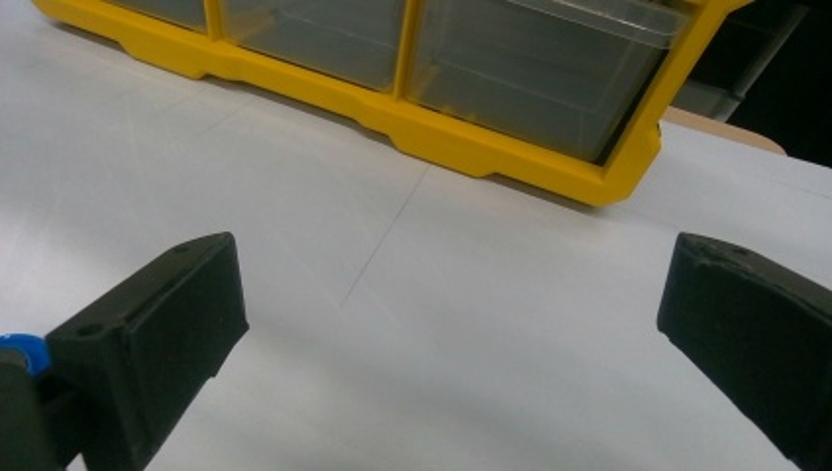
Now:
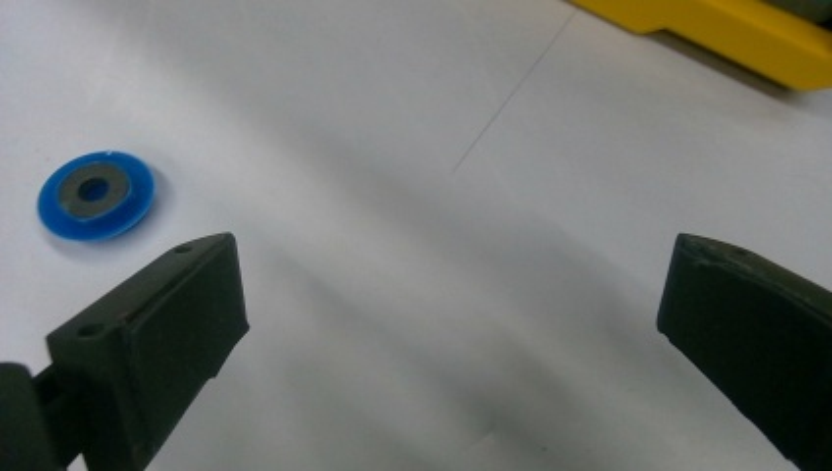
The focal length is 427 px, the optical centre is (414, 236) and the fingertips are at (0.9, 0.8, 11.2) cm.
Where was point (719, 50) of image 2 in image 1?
[535, 184]
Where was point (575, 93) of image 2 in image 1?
[436, 227]
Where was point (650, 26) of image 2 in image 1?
[484, 171]
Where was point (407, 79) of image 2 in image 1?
[295, 233]
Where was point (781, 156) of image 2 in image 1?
[598, 254]
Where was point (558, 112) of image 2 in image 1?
[424, 244]
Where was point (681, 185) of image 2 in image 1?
[530, 287]
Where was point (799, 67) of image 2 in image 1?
[590, 192]
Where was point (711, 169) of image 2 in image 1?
[549, 272]
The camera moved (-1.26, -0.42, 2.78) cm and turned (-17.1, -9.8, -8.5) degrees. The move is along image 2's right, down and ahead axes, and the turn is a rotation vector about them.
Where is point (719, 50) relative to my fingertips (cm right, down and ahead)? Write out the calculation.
In image 1: (535, 184)
Lens distortion: small
Without the rotation = (535, 184) rotated by (17.1, 9.8, 8.5) degrees = (651, 65)
Parallax in x = 651 - 719 = -68 px
Pixels from centre = 651 - 414 = 237 px
Depth = (focal length · move right - pixels from centre · move ahead) / parallax = (427 · (-1.26) - 237 · 2.78) / (-68) = (-538.02 - 658.86) / (-68) = -1196.88 / (-68) = 17.6 cm
Right of the camera ≈ 12.7 cm
Down from the camera ≈ -7.8 cm
Offset = (right, down, depth) - fingertips = (12.7, -7.8, 17.6) - (0.9, 0.8, 11.2) = (11.8, -8.6, 6.4) cm
Between the fingers? no
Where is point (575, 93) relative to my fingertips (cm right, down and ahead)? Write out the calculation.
In image 1: (436, 227)
Lens distortion: small
Without the rotation = (436, 227) rotated by (17.1, 9.8, 8.5) degrees = (525, 102)
Parallax in x = 525 - 575 = -50 px
Pixels from centre = 525 - 414 = 111 px
Depth = (focal length · move right - pixels from centre · move ahead) / parallax = (427 · (-1.26) - 111 · 2.78) / (-50) = (-538.02 - 308.58) / (-50) = -846.6 / (-50) = 16.9 cm
Right of the camera = (x - centre x) · depth / focal length = (575 - 414) · 16.9 / 427 = 6.4 cm
Down from the camera = (y - centre y) · depth / focal length = (93 - 236) · 16.9 / 427 = -5.7 cm
Offset = (right, down, depth) - fingertips = (6.4, -5.7, 16.9) - (0.9, 0.8, 11.2) = (5.5, -6.5, 5.7) cm
Between the fingers? no
